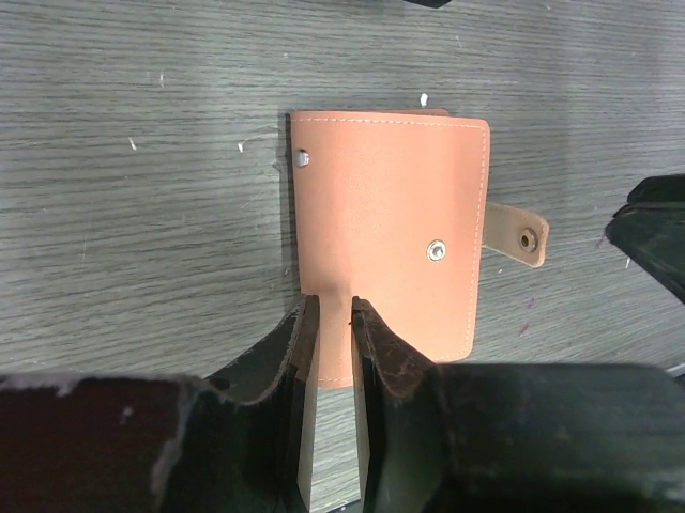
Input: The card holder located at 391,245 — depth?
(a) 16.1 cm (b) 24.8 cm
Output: (a)
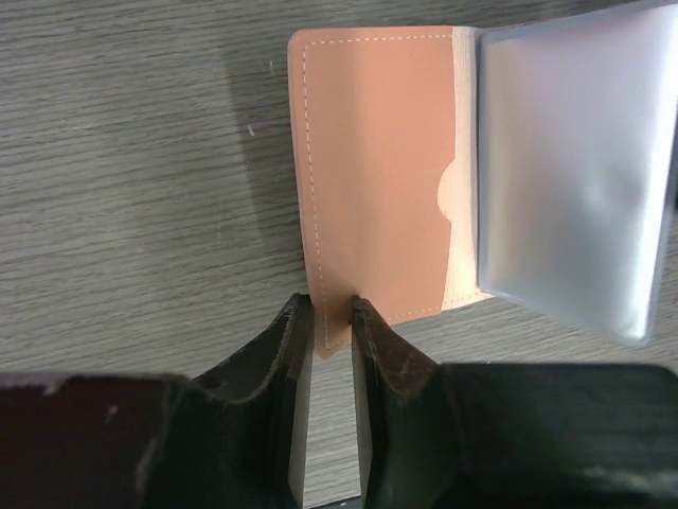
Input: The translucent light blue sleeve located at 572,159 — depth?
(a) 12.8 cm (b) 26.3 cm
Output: (a)
